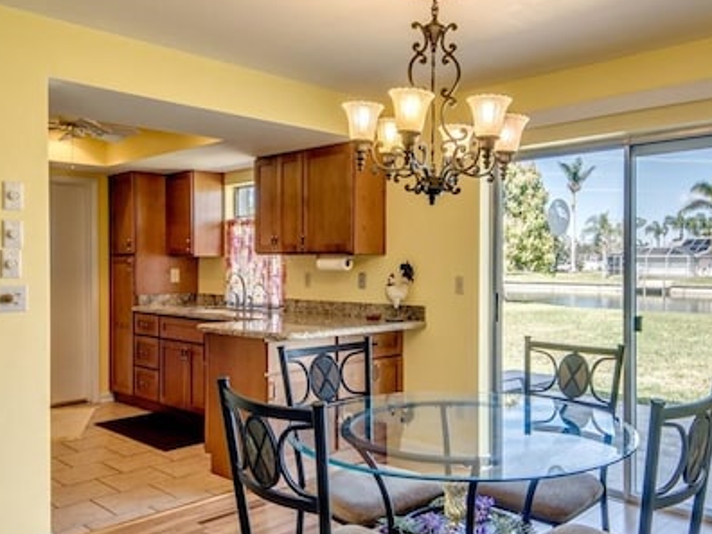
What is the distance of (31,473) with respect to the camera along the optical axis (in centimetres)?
301

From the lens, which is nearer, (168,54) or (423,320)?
(168,54)

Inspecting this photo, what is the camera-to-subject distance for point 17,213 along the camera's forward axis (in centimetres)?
296

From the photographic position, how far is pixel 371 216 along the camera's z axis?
4.54m

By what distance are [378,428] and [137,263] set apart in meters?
4.20

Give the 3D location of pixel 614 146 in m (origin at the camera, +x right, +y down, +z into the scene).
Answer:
(1.43, -0.67, 3.53)

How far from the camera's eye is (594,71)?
139 inches

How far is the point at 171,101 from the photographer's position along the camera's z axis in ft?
11.3

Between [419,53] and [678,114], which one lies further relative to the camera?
[678,114]

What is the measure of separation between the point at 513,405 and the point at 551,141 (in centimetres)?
164

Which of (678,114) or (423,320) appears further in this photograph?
(423,320)

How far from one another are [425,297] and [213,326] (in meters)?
1.38

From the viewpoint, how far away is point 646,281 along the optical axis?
11.2 feet

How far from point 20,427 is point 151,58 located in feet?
6.06

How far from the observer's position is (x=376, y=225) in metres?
4.57

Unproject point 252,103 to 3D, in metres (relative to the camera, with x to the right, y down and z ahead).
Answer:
(-0.58, -0.93, 3.79)

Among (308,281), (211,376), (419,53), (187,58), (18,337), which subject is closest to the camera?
(419,53)

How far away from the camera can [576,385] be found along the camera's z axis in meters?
3.00

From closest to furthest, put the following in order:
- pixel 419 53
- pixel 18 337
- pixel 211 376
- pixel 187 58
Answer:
pixel 419 53, pixel 18 337, pixel 187 58, pixel 211 376

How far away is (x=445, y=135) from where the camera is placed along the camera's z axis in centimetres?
239

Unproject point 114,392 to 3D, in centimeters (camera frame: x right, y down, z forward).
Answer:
(-229, 120, 642)

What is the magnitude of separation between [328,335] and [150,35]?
1855 mm

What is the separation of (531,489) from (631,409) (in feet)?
4.51
